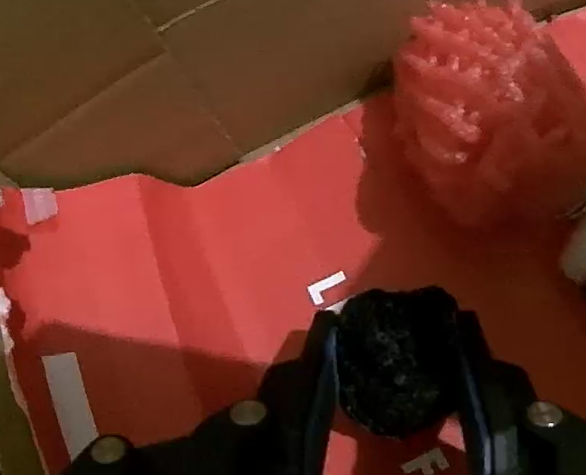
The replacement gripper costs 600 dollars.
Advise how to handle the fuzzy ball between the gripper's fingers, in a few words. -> Squeeze it gently.
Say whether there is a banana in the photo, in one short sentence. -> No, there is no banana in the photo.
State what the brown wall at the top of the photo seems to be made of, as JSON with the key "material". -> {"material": "cardboard"}
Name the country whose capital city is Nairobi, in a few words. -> Kenya, in East Africa
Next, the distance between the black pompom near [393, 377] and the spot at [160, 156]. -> around 10.5cm
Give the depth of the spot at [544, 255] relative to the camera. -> around 13.4cm
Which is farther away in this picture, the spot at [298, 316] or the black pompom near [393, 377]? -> the spot at [298, 316]
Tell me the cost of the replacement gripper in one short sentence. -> The replacement gripper costs 600 dollars.
